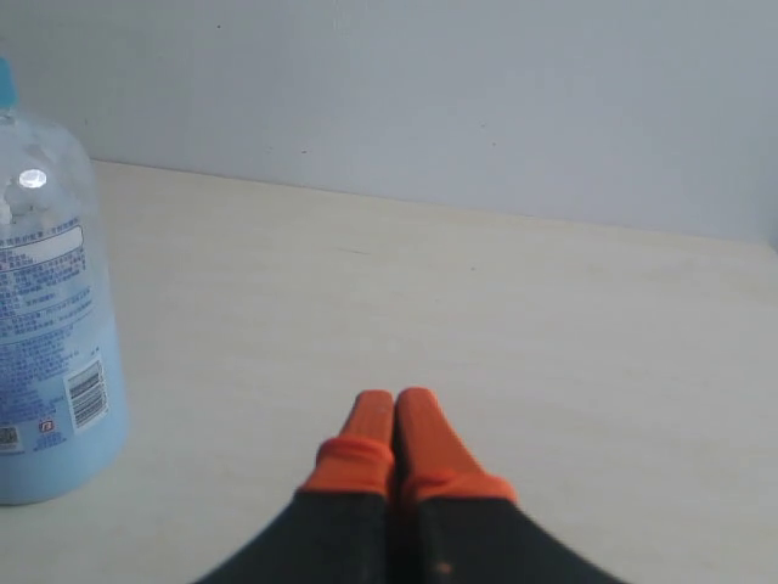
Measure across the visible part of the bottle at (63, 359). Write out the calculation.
Physical span ≈ 18.3 cm
Opposite edges: (63, 129), (63, 493)
Span in pixels = 493 − 129 = 364 px
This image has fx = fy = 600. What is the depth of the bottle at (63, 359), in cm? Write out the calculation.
Distance = focal length × physical span ÷ span in pixels = 600 × 18.3 ÷ 364 = 30.2 cm
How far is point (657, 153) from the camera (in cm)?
63.7
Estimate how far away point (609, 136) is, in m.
0.63
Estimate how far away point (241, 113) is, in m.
0.65
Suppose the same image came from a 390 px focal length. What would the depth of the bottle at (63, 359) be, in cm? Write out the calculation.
Distance = focal length × physical span ÷ span in pixels = 390 × 18.3 ÷ 364 = 19.6 cm
